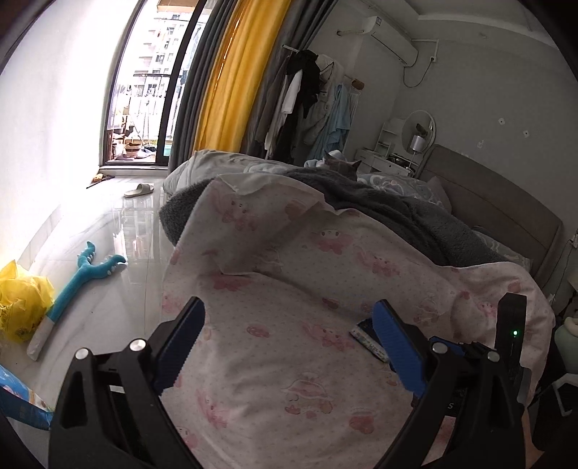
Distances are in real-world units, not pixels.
Euclidean distance the spot at [306, 383] to the spot at [250, 381] = 60 mm
dark tissue pack position in the image = [368, 338]
3D distance between the spot at [471, 302] and the spot at [228, 85] = 1907 mm
